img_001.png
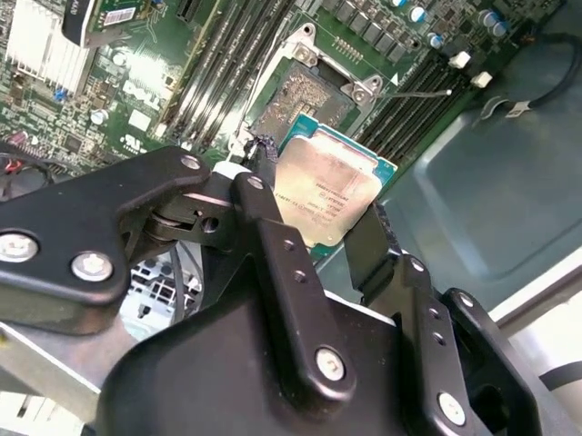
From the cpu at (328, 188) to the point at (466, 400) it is 91 mm.
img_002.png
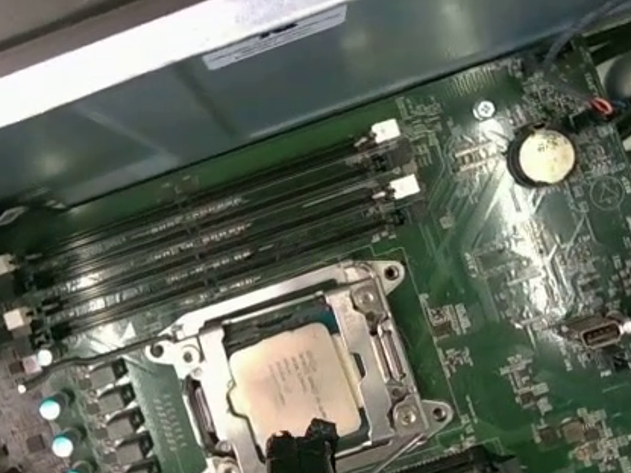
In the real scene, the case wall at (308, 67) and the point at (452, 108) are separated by 94 mm, point to point.
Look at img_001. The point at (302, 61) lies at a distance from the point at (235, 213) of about 161 mm.
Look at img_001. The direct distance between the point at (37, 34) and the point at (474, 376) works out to 286 mm.
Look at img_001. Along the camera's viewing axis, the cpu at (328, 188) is 148 mm out.
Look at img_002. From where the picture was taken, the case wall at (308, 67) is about 155 mm away.
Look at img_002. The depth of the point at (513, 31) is 200 mm.
